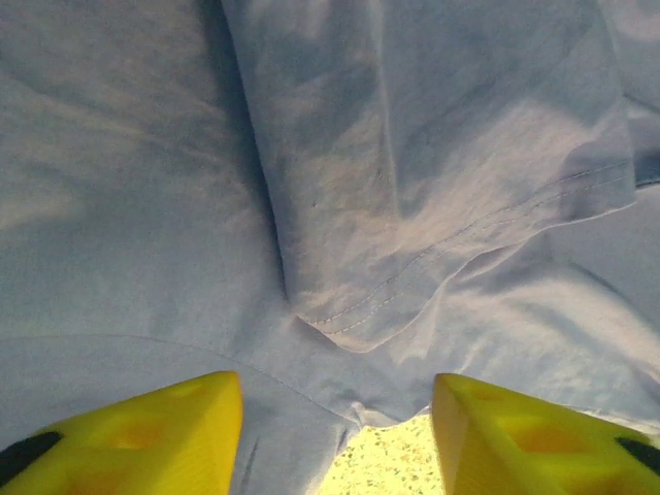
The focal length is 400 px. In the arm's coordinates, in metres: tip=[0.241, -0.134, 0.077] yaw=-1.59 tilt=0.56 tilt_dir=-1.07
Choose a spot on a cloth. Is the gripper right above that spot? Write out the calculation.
Cloth: pixel (335, 201)
Going straight down, the gripper lands at: (250, 304)
Error right in the image ≈ 0.029 m
Error up in the image ≈ 0.039 m
Image right, in the arm's axes = (cos(yaw), sin(yaw)) = (cos(-1.59), sin(-1.59)) = (-0.019, -1.000)
Image up, in the arm's axes = (-sin(yaw), cos(yaw)) = (1.000, -0.019)
Move = error right × image right + error up × image up = 0.029 × (-0.019, -1.000) + 0.039 × (1.000, -0.019) = (0.038, -0.030) m
New position = tip + move = (0.241, -0.134) + (0.038, -0.030) = (0.279, -0.164) m
Length of the move = √(0.038² + (-0.030)²) = 0.048 m
Lined up (within 0.02 m)? 0.048 ≥ 0.02, so no
